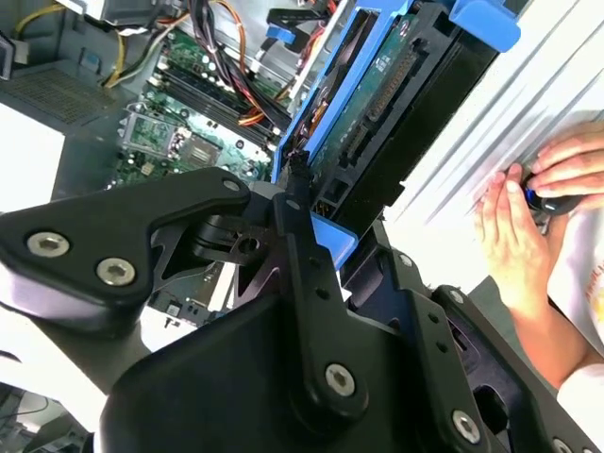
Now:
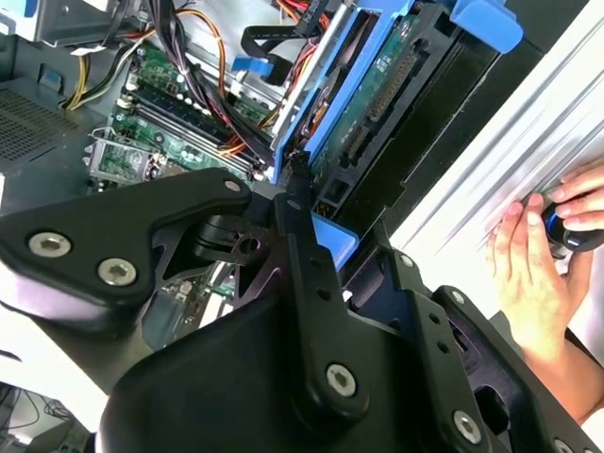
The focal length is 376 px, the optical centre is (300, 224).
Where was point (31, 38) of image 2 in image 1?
[98, 16]
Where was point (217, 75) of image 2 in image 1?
[237, 57]
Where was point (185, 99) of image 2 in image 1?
[209, 77]
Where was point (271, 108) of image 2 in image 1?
[283, 86]
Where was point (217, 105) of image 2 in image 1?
[239, 80]
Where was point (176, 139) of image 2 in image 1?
[199, 114]
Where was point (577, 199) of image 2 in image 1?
[549, 170]
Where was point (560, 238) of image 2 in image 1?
[538, 204]
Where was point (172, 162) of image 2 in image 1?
[195, 135]
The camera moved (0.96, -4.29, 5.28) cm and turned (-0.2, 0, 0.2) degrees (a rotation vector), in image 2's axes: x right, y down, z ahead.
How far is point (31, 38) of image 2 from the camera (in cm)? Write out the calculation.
In image 1: (98, 16)
Lens distortion: small
Without the rotation = (98, 16) rotated by (0.2, 0, -0.2) degrees = (97, 15)
Shift in x = 97 − 31 = 66 px
Pixels from centre = 97 − 300 = -203 px
Depth = (focal length × move right − pixels from centre × move ahead) / shift = (376 × 0.96 − (-203) × 5.28) / 66 = (360.96 − (-1071.84)) / 66 = 1432.8 / 66 = 21.7 cm
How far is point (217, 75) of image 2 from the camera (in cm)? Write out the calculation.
In image 1: (237, 57)
Lens distortion: small
Without the rotation = (237, 57) rotated by (0.2, 0, -0.2) degrees = (236, 56)
Shift in x = 236 − 217 = 19 px
Pixels from centre = 236 − 300 = -64 px
Depth = (focal length × move right − pixels from centre × move ahead) / shift = (376 × 0.96 − (-64) × 5.28) / 19 = (360.96 − (-337.92)) / 19 = 698.88 / 19 = 36.8 cm
